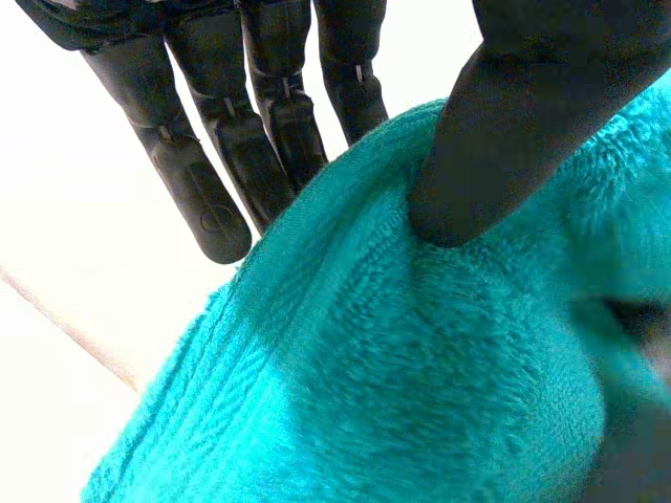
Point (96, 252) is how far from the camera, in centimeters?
Approx. 44.3 cm.
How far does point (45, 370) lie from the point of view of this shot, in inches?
Approx. 15.3 in.
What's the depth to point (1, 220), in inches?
Approx. 16.8 in.
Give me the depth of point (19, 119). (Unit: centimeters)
Approx. 42.3 cm.
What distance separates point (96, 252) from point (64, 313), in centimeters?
Approx. 7.6 cm.
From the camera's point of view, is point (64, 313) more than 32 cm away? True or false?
True.
